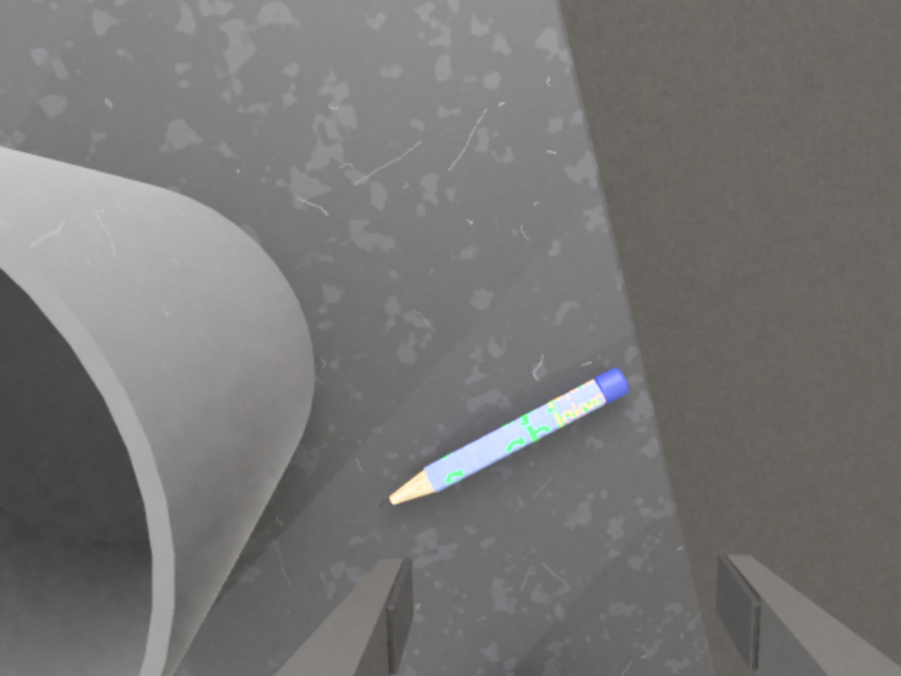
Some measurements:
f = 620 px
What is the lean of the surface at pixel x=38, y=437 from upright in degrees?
90
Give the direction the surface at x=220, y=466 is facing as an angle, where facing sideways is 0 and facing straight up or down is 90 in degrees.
1
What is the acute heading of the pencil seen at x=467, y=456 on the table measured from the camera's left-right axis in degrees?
27
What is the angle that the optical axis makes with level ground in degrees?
81
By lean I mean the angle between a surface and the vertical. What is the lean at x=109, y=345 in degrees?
1
